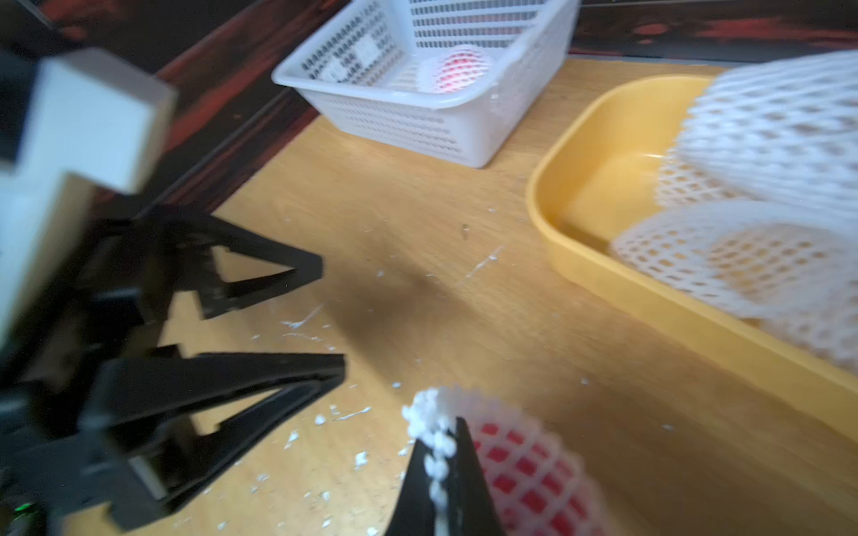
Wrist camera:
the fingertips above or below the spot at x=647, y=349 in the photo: below
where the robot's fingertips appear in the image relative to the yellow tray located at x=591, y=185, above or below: below
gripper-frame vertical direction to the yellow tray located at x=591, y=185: up
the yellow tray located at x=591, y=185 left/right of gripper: right
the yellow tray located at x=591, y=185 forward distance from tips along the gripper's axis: 212 mm
